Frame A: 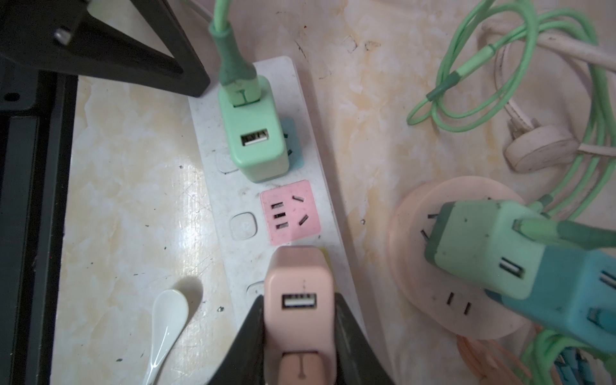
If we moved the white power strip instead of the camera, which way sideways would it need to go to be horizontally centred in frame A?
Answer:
right
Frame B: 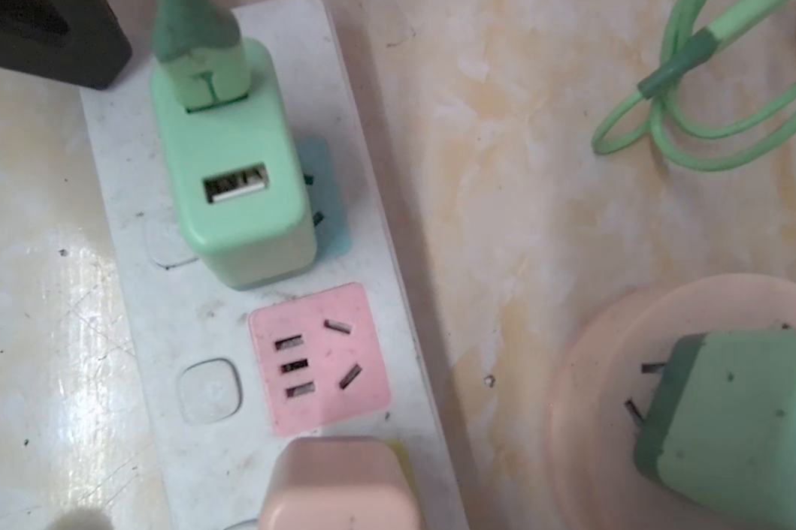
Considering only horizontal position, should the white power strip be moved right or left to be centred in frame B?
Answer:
right
